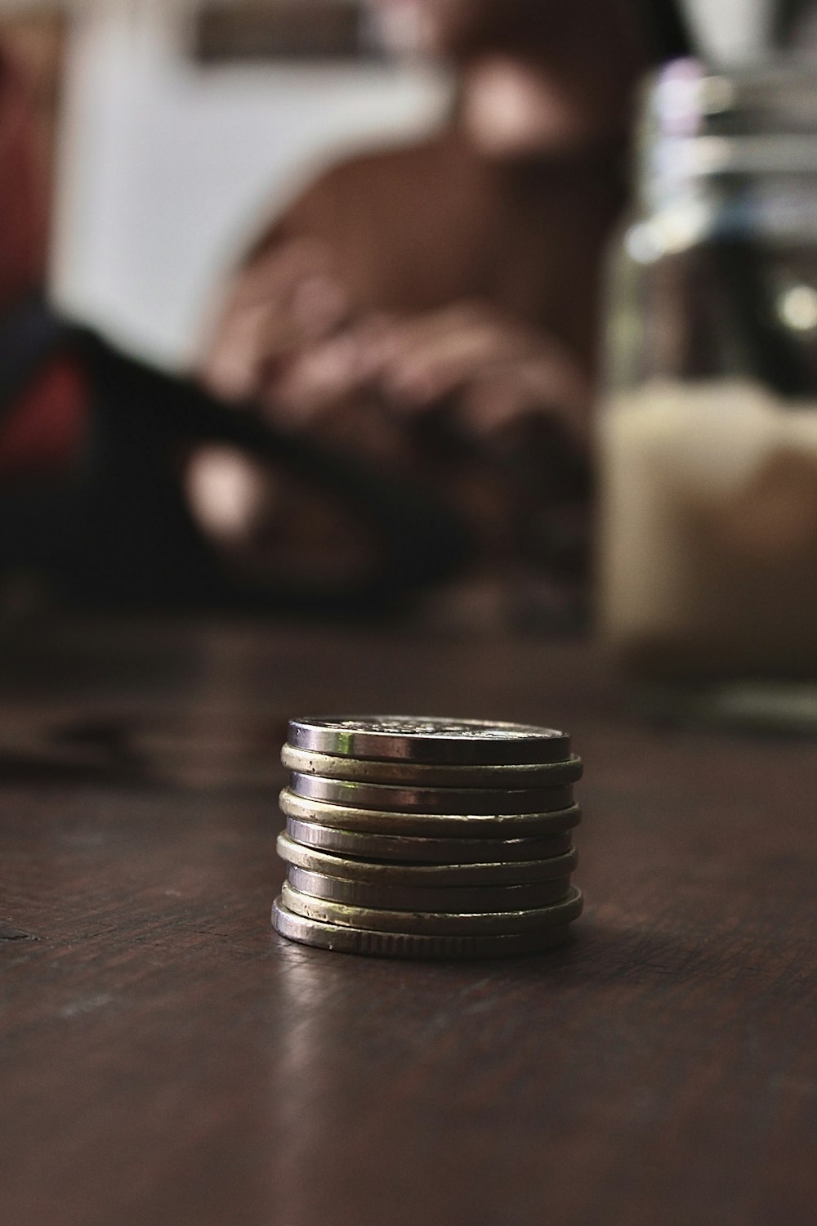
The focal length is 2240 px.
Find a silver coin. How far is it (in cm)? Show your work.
Position in the image: (409, 941)
Opposite edges: (277, 931), (561, 943)
Size in the image = sqrt((561 - 277)**2 + (943 - 931)**2) = 284 px
True size ~ 2.4 cm
Distance = focal length * true size / size in the image = 2240 * 2.4 / 284 = 18.9 cm
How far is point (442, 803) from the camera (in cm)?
18.9
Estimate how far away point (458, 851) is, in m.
0.189
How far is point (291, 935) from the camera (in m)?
0.191
